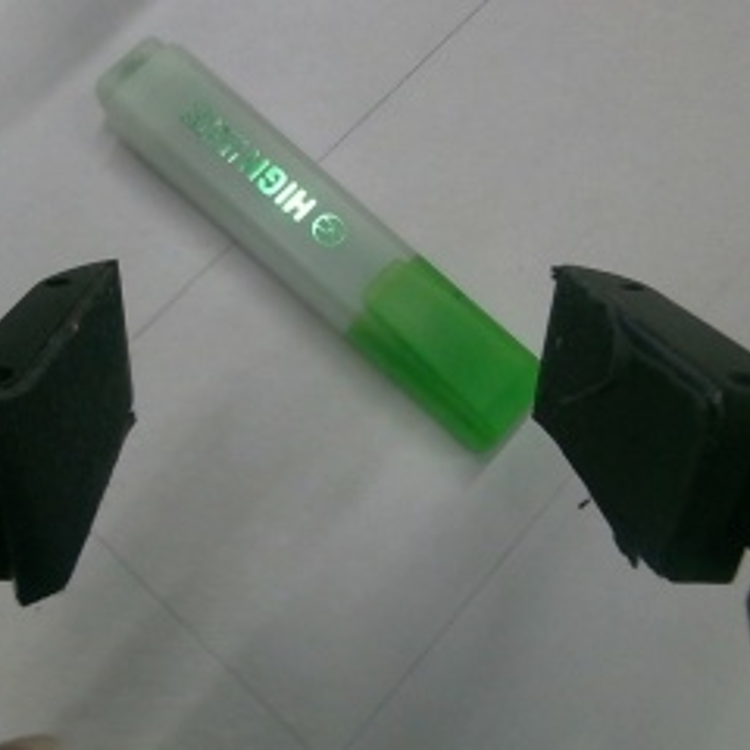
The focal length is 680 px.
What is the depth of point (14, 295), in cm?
15.6
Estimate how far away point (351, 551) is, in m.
0.14
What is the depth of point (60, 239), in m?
0.16
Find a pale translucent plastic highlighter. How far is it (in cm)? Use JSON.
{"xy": [317, 248], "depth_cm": 14.7}
